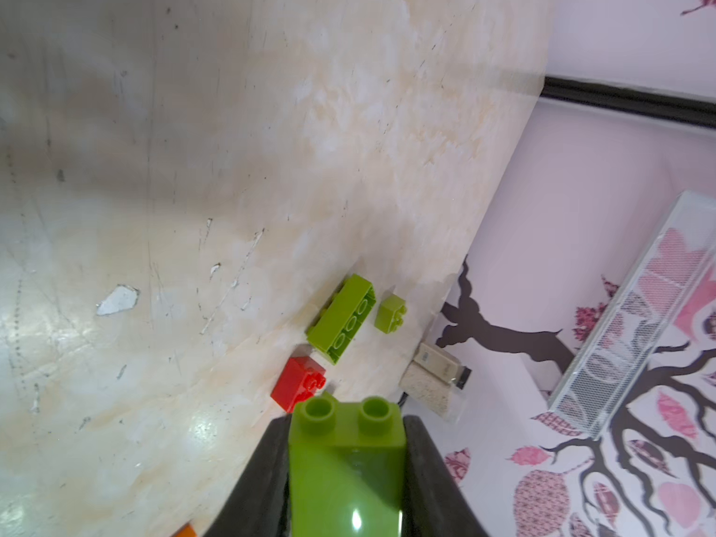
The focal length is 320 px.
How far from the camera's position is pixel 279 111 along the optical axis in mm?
140

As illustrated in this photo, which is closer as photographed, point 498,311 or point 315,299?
point 315,299

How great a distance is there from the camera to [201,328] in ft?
0.506

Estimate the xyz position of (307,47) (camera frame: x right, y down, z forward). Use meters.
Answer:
(-0.023, -0.094, 0.139)

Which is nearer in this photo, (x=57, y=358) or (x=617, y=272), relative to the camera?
(x=57, y=358)

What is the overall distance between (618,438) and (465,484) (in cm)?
32.1

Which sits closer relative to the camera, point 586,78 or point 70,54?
point 70,54

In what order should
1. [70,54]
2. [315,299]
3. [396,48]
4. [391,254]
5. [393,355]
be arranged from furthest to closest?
[393,355]
[391,254]
[315,299]
[396,48]
[70,54]

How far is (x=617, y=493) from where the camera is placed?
0.655 m

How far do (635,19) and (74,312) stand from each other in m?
0.761

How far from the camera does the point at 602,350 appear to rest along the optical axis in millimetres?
665

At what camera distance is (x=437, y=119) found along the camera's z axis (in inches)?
11.27

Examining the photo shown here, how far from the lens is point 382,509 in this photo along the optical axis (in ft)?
0.286

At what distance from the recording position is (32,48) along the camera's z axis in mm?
71

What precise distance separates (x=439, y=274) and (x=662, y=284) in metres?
0.449

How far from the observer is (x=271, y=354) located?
0.709ft

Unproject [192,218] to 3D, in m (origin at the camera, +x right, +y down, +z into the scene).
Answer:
(-0.068, -0.020, 0.126)

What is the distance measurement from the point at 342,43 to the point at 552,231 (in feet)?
2.275

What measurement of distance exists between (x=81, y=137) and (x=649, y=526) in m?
0.965

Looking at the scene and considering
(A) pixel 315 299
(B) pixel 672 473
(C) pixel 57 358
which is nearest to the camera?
(C) pixel 57 358

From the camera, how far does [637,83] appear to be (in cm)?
63.6

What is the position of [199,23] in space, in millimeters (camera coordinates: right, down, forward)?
(-53, -76, 99)

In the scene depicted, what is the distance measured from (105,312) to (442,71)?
0.271m
